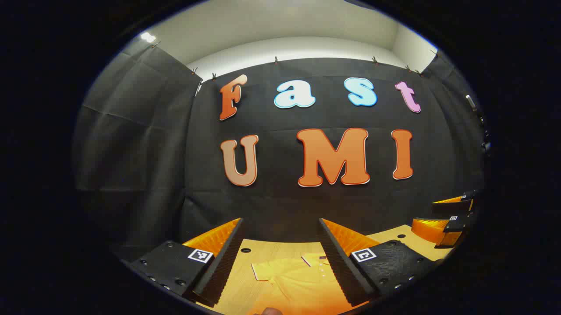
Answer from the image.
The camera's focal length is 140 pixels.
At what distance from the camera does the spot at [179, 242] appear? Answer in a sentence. The spot at [179, 242] appears at a camera distance of 61.5cm.
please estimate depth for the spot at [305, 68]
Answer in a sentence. Relative to the camera, the spot at [305, 68] sits at a depth of 85.3cm.
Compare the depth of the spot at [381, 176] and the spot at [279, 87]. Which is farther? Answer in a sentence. Between the spot at [381, 176] and the spot at [279, 87], the greater distance from the camera belongs to the spot at [279, 87].
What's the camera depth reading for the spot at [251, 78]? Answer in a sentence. The depth at the spot at [251, 78] is 96.7cm.
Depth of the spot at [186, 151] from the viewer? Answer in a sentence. The spot at [186, 151] appears at a camera distance of 92.2cm.
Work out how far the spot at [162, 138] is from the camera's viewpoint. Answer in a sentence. The distance from the camera to the spot at [162, 138] is 72.8cm.
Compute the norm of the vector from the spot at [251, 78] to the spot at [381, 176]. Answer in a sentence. A string stretched from the spot at [251, 78] to the spot at [381, 176] would measure 124.1cm.
